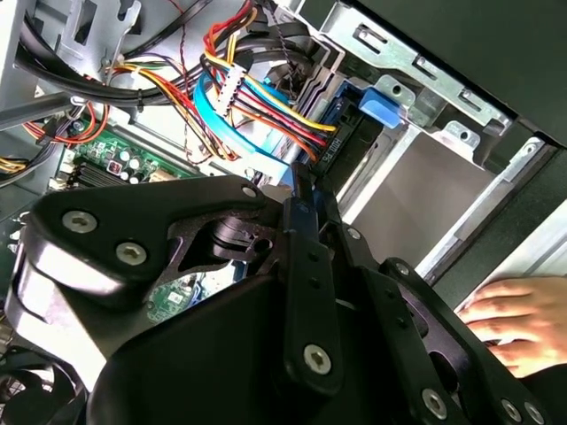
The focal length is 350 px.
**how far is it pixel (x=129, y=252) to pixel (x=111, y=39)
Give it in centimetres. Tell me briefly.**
The straight-line distance between pixel (x=129, y=252) and pixel (x=111, y=39) is 20.3 cm.

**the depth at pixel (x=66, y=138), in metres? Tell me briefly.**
The camera sees pixel (x=66, y=138) at a depth of 0.261 m.

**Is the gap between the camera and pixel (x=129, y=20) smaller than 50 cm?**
Yes

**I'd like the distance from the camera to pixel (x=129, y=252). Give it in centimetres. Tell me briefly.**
The depth of pixel (x=129, y=252) is 7.1 cm.

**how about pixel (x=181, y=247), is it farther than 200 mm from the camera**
No

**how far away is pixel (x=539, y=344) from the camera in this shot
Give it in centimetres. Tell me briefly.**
The camera sees pixel (x=539, y=344) at a depth of 34.4 cm.

